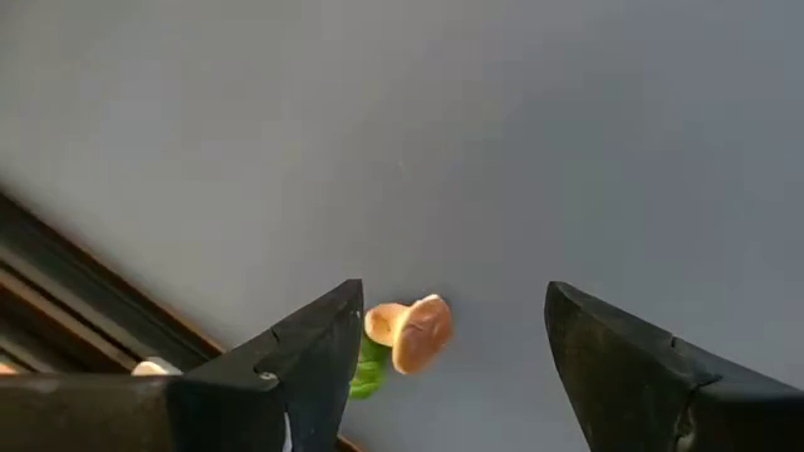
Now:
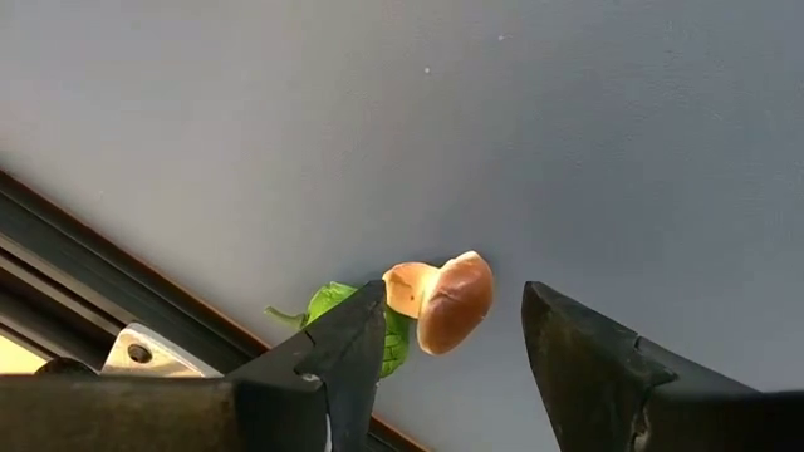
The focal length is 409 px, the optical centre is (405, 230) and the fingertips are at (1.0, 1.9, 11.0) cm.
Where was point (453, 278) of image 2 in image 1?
[420, 314]
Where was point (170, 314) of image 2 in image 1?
[184, 352]
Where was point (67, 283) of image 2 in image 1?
[92, 318]
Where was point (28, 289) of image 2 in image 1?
[46, 324]
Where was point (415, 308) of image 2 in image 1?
[390, 338]
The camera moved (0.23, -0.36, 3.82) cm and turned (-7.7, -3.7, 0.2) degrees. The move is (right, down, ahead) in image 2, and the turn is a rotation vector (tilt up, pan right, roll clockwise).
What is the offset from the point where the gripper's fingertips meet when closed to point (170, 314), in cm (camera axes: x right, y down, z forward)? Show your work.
Match in image 1: (184, 352)
Lens distortion: small
Without the rotation = (184, 352) rotated by (7.7, 3.7, -0.2) degrees = (223, 292)
Disparity in x = 223 - 170 = 53 px
Pixels from centre = 223 - 405 = -182 px
Depth = (focal length * move right - pixels from centre * move ahead) / disparity = (409 * 0.23 - (-182) * 3.82) / 53 = (94.07 - (-695.24)) / 53 = 789.31 / 53 = 14.9 cm
Right of the camera = (x - centre x) * depth / focal length = (170 - 405) * 14.9 / 409 = -8.6 cm
Down from the camera = (y - centre y) * depth / focal length = (314 - 230) * 14.9 / 409 = 3.1 cm
Offset = (right, down, depth) - fingertips = (-8.6, 3.1, 14.9) - (1.0, 1.9, 11.0) = (-9.6, 1.2, 3.9) cm
If I closed now, would that point be between the fingertips? no
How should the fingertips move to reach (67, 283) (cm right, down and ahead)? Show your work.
Match in image 1: (92, 318)
Lens distortion: small
Without the rotation = (92, 318) rotated by (7.7, 3.7, -0.2) degrees = (138, 260)
Disparity in x = 138 - 67 = 71 px
Pixels from centre = 138 - 405 = -267 px
Depth = (focal length * move right - pixels from centre * move ahead) / disparity = (409 * 0.23 - (-267) * 3.82) / 71 = (94.07 - (-1019.94)) / 71 = 1114.01 / 71 = 15.7 cm
Right of the camera ≈ -13.2 cm
Down from the camera ≈ 2.1 cm
Offset = (right, down, depth) - fingertips = (-13.2, 2.1, 15.7) - (1.0, 1.9, 11.0) = (-14.2, 0.2, 4.7) cm
If I closed now, would that point be between the fingertips? no
